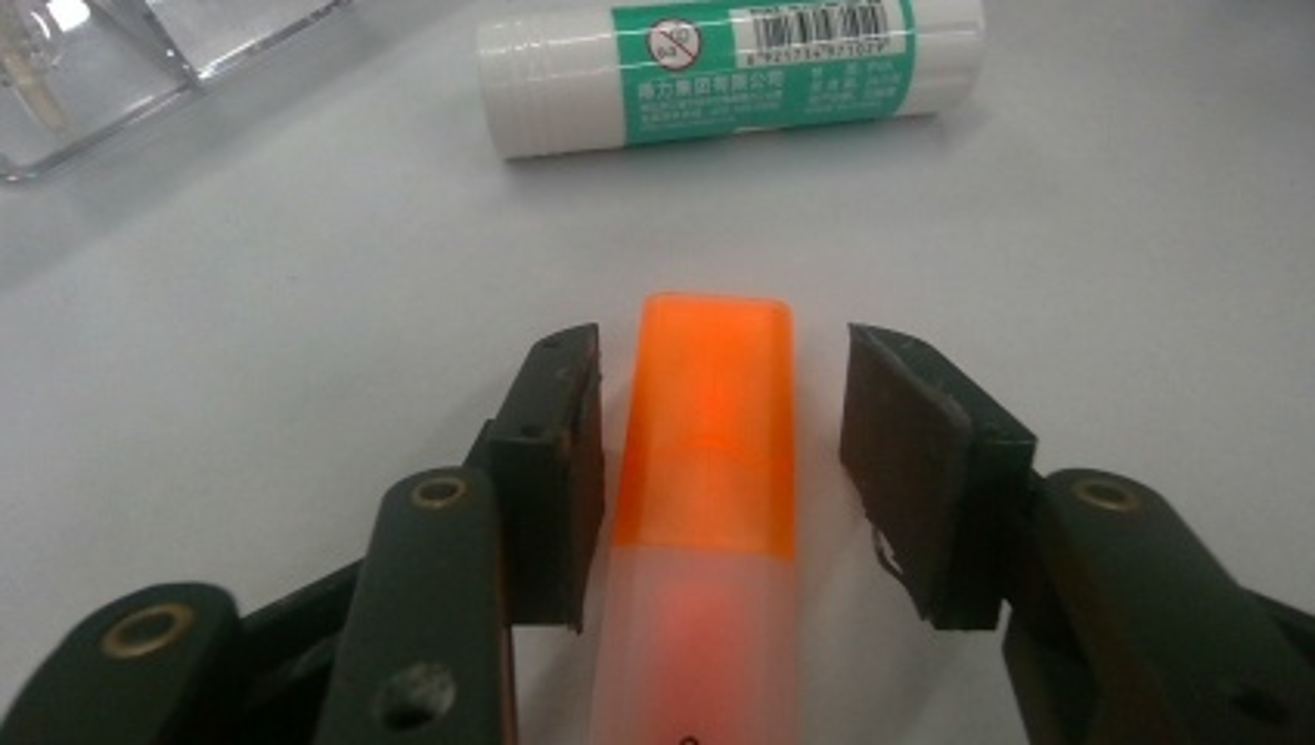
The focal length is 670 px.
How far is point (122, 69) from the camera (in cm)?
14.9
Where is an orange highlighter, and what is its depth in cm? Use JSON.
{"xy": [696, 678], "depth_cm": 7.8}
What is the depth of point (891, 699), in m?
0.091
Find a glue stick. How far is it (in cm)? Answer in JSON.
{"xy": [655, 72], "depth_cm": 12.2}
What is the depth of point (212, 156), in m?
0.141
